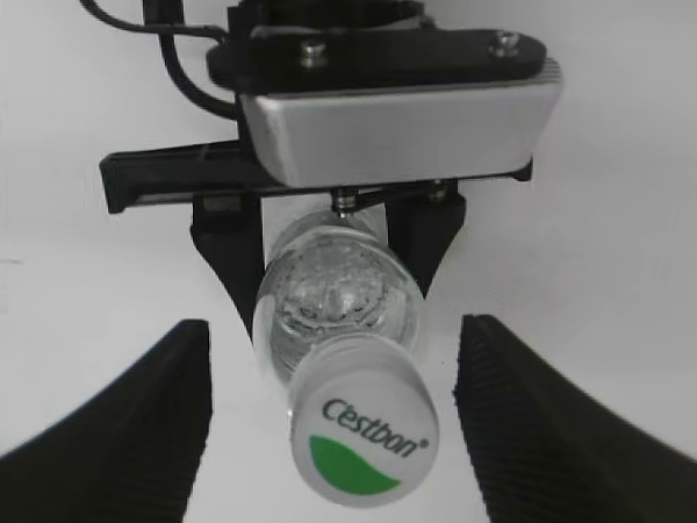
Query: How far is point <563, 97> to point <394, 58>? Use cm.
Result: Straight line: 18.4cm.
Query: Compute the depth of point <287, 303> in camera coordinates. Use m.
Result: It's about 0.183m away.
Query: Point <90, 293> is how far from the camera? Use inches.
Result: Somewhere near 11.2in.
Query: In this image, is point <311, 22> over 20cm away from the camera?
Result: nope
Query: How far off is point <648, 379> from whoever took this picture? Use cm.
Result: It's 31.0cm away.
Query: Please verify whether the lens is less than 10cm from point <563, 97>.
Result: nope
